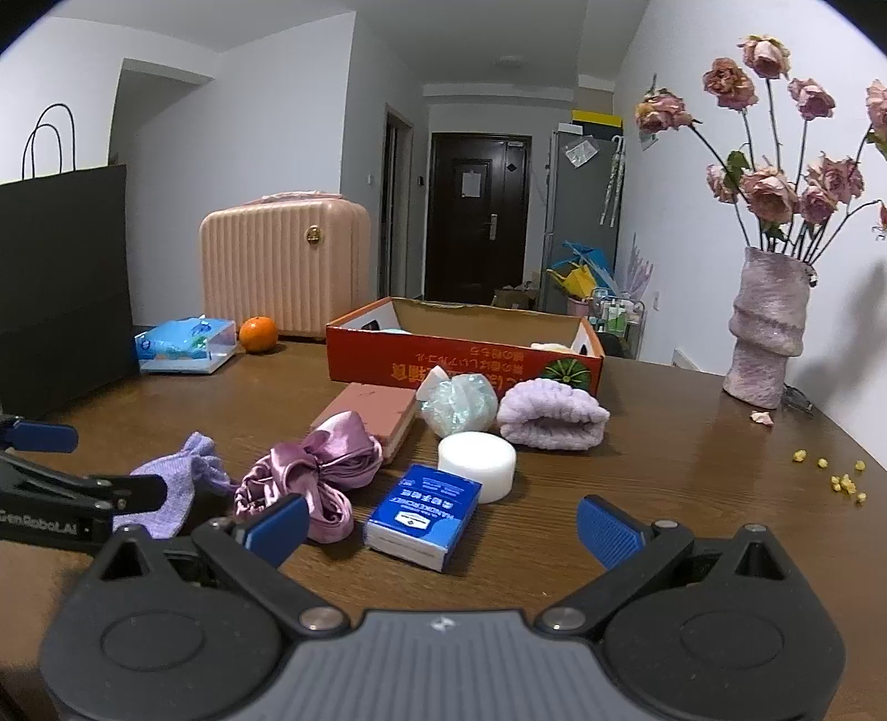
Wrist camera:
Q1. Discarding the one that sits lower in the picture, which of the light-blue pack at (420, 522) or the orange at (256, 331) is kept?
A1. the orange

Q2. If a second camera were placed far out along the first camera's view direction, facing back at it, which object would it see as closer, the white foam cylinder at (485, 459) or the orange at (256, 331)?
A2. the orange

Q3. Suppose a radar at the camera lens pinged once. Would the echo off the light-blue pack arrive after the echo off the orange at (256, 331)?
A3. no

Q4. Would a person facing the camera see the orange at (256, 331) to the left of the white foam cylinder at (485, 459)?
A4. no

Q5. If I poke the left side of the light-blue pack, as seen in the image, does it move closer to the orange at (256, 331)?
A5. no

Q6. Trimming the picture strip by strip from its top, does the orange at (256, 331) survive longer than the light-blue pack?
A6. no

